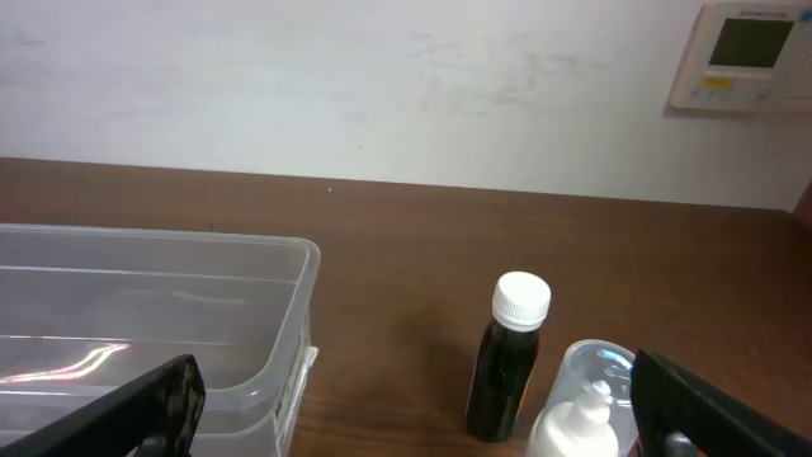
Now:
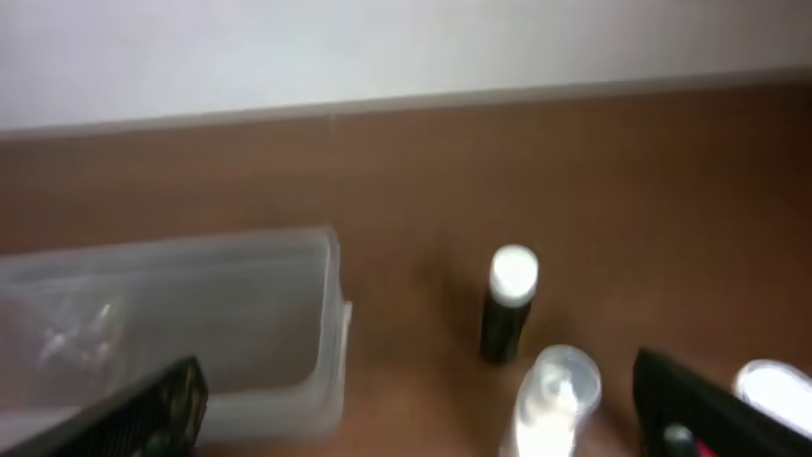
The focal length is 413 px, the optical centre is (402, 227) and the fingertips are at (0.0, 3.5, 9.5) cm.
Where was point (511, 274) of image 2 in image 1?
[519, 293]
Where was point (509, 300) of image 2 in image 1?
[517, 323]
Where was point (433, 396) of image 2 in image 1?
out of view
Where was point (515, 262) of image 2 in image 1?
[525, 280]
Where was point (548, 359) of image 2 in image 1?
[579, 352]
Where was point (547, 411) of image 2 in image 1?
[583, 426]
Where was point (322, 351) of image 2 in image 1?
[277, 349]
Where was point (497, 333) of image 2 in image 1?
[495, 382]
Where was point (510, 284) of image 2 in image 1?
[518, 303]
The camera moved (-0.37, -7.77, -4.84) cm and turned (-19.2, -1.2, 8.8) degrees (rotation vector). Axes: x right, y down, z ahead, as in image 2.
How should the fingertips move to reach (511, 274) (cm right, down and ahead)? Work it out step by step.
In image 1: (519, 293)
Lens distortion: small
Corrected for the turn = (519, 293) rotated by (19.2, 1.2, -8.8) degrees = (528, 134)
Parallax in y = 134 - 274 = -140 px
Pixels from centre = 134 - 227 = -93 px
Depth = (focal length * move down - pixels from centre * move ahead) / parallax = (413 * (-7.77) - (-93) * (-4.84)) / (-140) = (-3209.01 - 450.12) / (-140) = -3659.13 / (-140) = 26.1 cm
Right of the camera = (x - centre x) * depth / focal length = (511 - 402) * 26.1 / 413 = 6.9 cm
Down from the camera = (y - centre y) * depth / focal length = (274 - 227) * 26.1 / 413 = 3.0 cm
From the fingertips = (right, down, depth) - fingertips = (6.9, 3.0, 26.1) - (0.0, 3.5, 9.5) = (6.9, -0.5, 16.6) cm
Would closing now pinch that exact spot? no
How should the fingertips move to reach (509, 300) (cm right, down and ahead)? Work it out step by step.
In image 1: (517, 323)
Lens distortion: small
Corrected for the turn = (517, 323) rotated by (19.2, 1.2, -8.8) degrees = (527, 164)
Parallax in y = 164 - 300 = -136 px
Pixels from centre = 164 - 227 = -63 px
Depth = (focal length * move down - pixels from centre * move ahead) / parallax = (413 * (-7.77) - (-63) * (-4.84)) / (-136) = (-3209.01 - 304.92) / (-136) = -3513.93 / (-136) = 25.8 cm
Right of the camera = (x - centre x) * depth / focal length = (509 - 402) * 25.8 / 413 = 6.7 cm
Down from the camera = (y - centre y) * depth / focal length = (300 - 227) * 25.8 / 413 = 4.6 cm
From the fingertips = (right, down, depth) - fingertips = (6.7, 4.6, 25.8) - (0.0, 3.5, 9.5) = (6.7, 1.1, 16.3) cm
Would closing now pinch that exact spot? no
